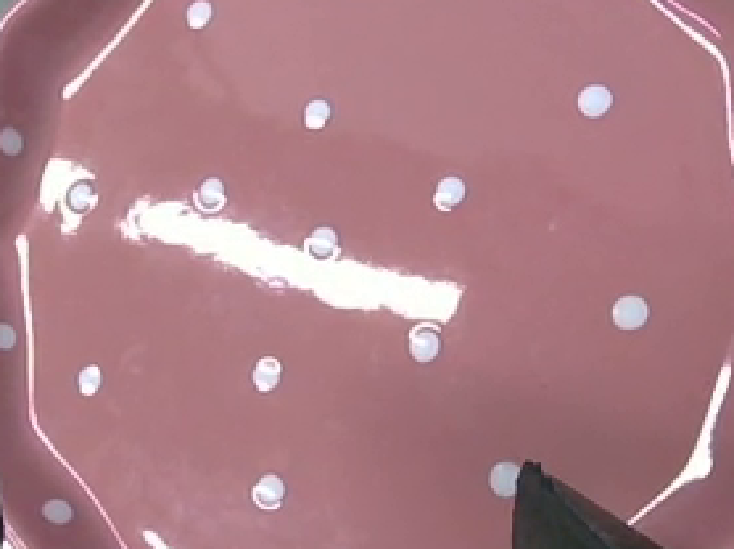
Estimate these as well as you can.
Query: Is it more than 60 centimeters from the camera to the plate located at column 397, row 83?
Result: Nope.
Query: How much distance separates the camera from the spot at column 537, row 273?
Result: About 21.5 centimeters.
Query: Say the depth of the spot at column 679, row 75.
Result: About 21.4 centimeters.
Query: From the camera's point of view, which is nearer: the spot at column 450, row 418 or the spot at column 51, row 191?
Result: The spot at column 450, row 418.
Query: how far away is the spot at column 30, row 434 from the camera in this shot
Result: About 23.7 centimeters.
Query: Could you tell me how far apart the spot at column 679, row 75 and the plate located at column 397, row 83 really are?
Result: About 5.8 centimeters.
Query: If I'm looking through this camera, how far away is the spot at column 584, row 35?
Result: About 22.1 centimeters.
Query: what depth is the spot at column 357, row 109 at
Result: About 23.2 centimeters.
